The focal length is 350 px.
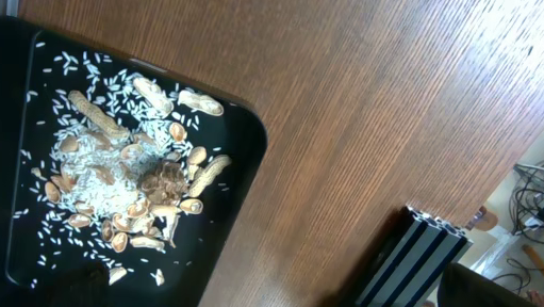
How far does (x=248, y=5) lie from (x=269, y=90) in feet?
0.198

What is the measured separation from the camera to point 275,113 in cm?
26.7

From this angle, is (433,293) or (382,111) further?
(433,293)

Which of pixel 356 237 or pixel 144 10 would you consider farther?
pixel 356 237

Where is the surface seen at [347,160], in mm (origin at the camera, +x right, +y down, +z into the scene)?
(62, 6, 283)

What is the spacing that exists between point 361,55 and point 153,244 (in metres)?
0.238

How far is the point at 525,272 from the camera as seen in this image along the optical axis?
4.200 feet

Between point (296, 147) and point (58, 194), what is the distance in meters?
0.206

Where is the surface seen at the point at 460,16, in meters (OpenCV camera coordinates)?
(0.132, -0.096, 0.239)

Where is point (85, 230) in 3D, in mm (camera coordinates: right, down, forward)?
(-166, 69, 305)

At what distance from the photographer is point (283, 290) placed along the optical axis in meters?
0.339

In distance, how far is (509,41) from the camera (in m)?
0.246

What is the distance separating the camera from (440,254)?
0.301 meters

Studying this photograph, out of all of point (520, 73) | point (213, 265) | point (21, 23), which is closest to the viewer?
point (21, 23)

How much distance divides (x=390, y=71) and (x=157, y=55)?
0.171m

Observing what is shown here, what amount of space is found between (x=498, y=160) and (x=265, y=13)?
0.730 ft

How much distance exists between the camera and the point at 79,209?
0.296 m

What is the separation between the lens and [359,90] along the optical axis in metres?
0.260

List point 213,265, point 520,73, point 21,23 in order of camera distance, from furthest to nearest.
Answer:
point 213,265
point 520,73
point 21,23

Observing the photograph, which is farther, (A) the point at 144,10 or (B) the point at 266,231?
(B) the point at 266,231

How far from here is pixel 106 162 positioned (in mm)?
279

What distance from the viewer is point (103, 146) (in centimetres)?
27.3

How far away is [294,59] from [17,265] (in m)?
0.318
